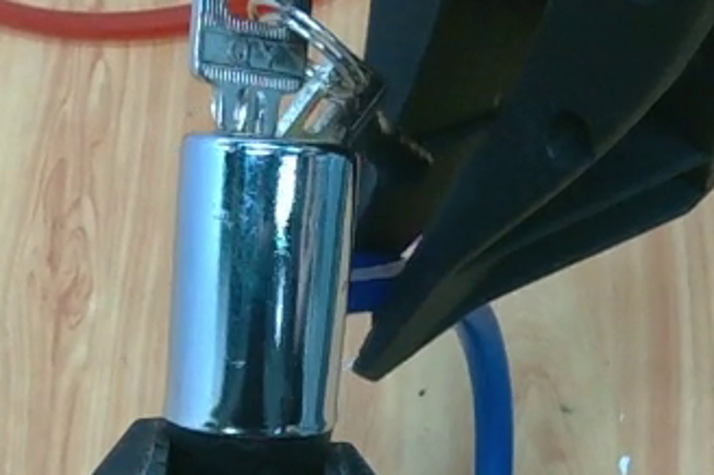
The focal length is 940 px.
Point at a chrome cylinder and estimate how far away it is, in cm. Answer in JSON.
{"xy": [264, 186], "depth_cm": 11.8}
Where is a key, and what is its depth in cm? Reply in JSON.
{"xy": [244, 42], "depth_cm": 12.4}
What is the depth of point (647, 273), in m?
0.32
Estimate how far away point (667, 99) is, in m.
0.15
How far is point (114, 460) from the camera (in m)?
0.13
